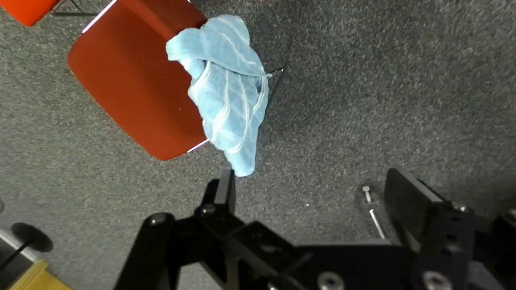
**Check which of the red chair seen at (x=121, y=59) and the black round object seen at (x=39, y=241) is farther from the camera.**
black round object

